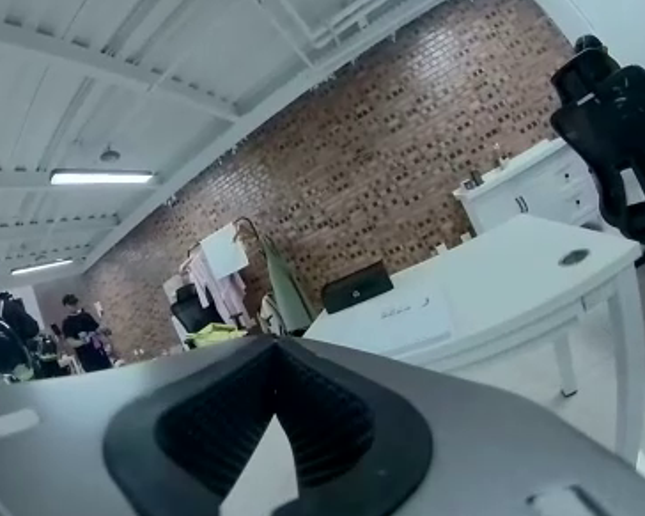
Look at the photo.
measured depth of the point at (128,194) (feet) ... 11
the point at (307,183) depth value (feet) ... 9
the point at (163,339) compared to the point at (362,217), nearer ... point at (362,217)
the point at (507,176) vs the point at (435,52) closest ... point at (507,176)
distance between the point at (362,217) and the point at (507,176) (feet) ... 4
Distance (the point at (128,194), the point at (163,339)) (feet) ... 8
